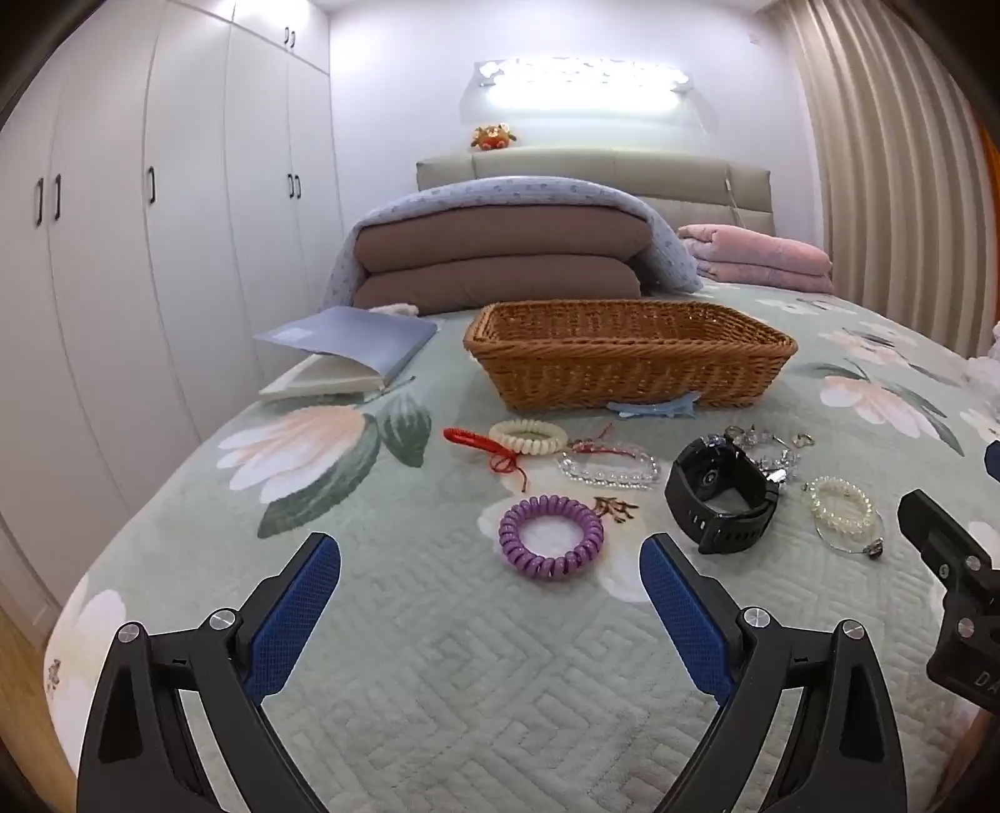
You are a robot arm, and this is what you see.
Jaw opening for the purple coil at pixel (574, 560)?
~50 mm
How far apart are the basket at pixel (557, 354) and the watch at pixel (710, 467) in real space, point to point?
~126 mm
